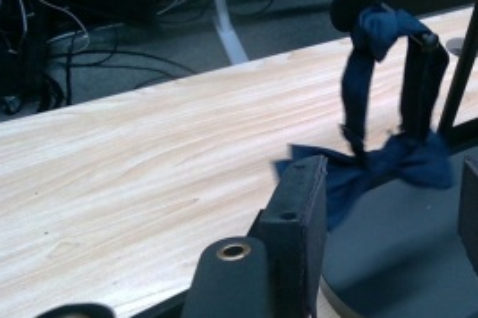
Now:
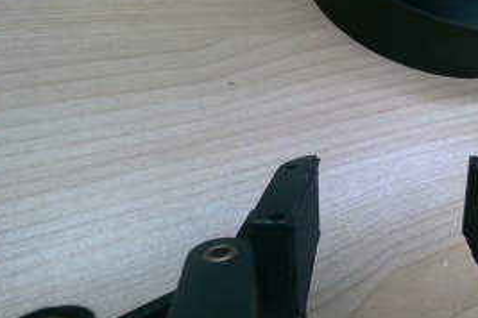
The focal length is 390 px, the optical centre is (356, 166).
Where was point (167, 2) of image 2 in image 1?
out of view
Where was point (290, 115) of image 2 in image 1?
out of view
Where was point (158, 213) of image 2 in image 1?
out of view
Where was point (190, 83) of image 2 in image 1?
out of view
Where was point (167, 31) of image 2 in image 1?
out of view
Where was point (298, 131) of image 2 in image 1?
out of view
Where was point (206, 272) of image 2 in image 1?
on the gripper
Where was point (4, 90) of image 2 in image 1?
out of view
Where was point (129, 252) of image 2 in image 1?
out of view
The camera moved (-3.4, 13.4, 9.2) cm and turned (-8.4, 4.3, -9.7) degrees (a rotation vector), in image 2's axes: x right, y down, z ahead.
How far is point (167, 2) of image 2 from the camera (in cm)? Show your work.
In image 1: out of view, so can't triangulate
Depth: about 17.7 cm
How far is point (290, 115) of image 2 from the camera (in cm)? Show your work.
In image 1: out of view, so can't triangulate
Depth: about 15.9 cm
